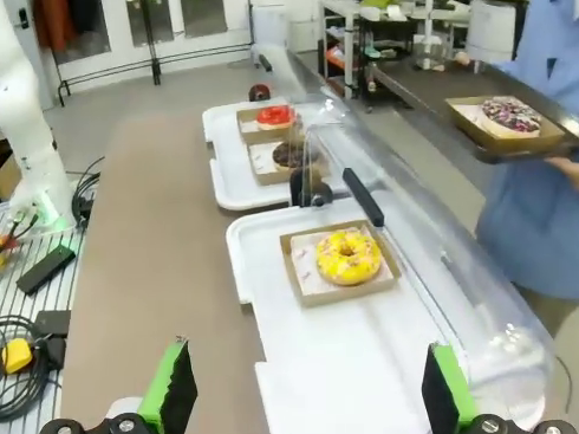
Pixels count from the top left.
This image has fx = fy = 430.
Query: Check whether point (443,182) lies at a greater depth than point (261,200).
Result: Yep
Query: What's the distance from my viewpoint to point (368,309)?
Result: About 56 cm
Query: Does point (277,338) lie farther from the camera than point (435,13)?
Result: Nope
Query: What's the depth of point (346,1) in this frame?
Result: About 321 cm
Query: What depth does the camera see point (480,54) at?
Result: About 287 cm
